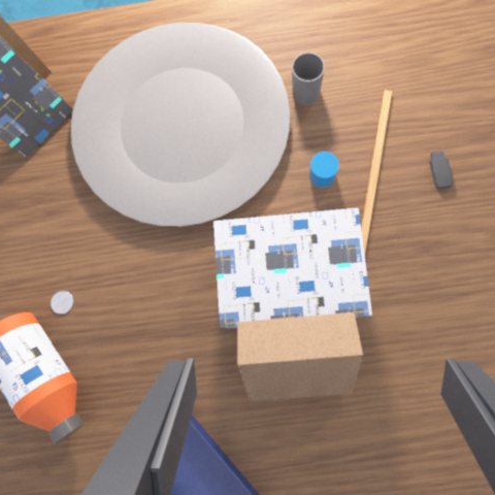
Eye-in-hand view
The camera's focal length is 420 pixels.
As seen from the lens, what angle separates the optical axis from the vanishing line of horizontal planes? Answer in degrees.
about 78°
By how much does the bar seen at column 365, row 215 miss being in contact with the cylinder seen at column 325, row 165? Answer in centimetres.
about 3.9 centimetres
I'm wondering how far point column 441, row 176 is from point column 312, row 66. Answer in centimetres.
about 19.4 centimetres
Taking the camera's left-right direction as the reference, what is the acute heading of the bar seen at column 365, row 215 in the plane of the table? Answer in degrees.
about 78°
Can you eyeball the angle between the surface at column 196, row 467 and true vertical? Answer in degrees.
about 90°
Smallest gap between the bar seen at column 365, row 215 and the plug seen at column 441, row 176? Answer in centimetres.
about 5.5 centimetres
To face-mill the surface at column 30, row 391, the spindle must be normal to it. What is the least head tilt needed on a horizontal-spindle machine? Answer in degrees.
about 80°
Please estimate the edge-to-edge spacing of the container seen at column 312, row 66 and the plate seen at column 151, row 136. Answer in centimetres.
about 0.9 centimetres
